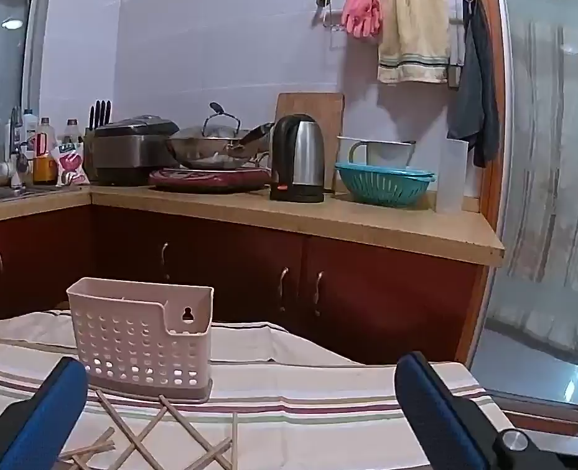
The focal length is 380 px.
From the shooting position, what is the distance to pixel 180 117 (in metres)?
1.593

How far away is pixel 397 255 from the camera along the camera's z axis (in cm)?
74.4

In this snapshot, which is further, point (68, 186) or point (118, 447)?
point (68, 186)

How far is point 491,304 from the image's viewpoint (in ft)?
4.596

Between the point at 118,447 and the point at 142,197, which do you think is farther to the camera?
the point at 142,197

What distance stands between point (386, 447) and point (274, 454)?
0.446 ft

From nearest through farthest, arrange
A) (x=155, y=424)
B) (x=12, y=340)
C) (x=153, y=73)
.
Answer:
(x=155, y=424) < (x=12, y=340) < (x=153, y=73)

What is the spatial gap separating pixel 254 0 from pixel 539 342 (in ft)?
6.017

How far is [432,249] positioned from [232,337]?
411 millimetres

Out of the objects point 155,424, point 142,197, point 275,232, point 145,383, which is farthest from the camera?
point 142,197

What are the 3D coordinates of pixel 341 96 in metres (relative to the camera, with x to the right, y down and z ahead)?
(0.194, -0.488, 1.287)

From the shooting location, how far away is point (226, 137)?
110.6 cm

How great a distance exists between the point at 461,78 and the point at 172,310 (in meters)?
1.075

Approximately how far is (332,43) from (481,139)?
63.0 cm

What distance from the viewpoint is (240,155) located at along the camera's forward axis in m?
1.173

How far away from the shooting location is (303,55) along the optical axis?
1.328m

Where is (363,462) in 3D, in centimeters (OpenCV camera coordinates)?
(9.2, 25.3, 37.0)

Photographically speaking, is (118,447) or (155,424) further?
(155,424)

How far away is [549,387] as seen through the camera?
1.290 metres

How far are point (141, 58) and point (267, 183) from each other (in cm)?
102.7

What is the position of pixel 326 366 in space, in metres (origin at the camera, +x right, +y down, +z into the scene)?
(0.062, 0.204, 0.571)

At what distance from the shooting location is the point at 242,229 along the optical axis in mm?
880

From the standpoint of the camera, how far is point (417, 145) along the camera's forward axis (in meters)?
1.225
